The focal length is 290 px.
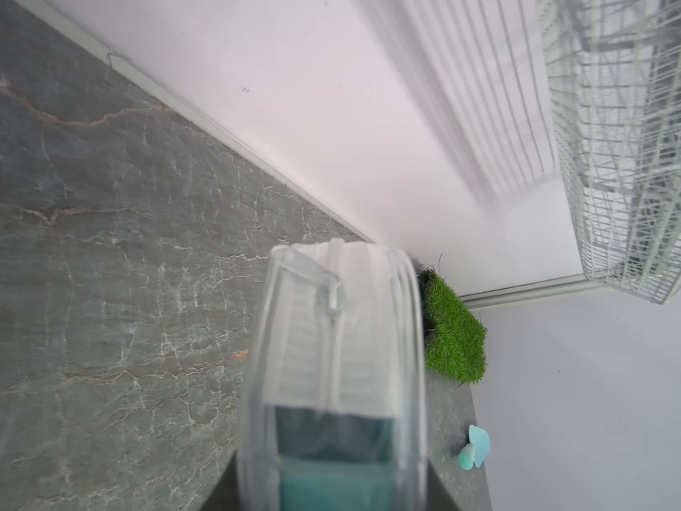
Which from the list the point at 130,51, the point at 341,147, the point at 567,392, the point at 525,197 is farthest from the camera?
the point at 567,392

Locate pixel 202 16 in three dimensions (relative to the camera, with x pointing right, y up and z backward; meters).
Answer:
(-0.114, 0.184, -0.226)

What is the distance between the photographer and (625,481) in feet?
1.984

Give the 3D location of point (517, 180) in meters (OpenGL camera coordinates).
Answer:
(0.247, 0.099, -0.422)

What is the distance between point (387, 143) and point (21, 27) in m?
0.320

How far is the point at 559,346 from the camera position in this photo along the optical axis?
0.728m

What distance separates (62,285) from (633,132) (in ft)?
1.143

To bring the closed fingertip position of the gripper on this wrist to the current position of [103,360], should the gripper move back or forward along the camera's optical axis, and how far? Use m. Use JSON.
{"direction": "forward", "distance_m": 0.072}

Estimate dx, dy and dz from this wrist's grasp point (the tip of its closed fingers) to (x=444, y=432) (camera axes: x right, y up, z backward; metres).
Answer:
(0.199, -0.259, -0.458)

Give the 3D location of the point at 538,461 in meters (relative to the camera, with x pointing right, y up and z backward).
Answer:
(0.433, -0.424, -0.672)

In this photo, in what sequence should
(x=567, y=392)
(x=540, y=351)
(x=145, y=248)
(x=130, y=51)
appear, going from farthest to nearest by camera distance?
(x=540, y=351) > (x=567, y=392) > (x=130, y=51) > (x=145, y=248)

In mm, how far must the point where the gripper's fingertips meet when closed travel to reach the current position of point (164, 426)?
157

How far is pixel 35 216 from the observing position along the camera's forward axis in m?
0.158

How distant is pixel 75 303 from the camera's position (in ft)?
0.537

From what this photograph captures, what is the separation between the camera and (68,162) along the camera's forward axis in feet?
0.582

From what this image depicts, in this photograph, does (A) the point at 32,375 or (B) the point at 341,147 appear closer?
(A) the point at 32,375

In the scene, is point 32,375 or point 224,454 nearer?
point 224,454

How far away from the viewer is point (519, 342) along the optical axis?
2.528 feet

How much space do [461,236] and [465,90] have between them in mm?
291

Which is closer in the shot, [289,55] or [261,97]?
[289,55]

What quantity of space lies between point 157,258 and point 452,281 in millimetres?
671

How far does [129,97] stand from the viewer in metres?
0.221

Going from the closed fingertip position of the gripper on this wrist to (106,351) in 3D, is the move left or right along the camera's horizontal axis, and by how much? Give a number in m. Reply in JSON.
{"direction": "left", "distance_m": 0.140}

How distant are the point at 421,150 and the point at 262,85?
19.8cm

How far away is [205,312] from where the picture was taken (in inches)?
9.06

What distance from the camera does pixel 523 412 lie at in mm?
713

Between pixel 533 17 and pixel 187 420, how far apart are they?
40.1 cm
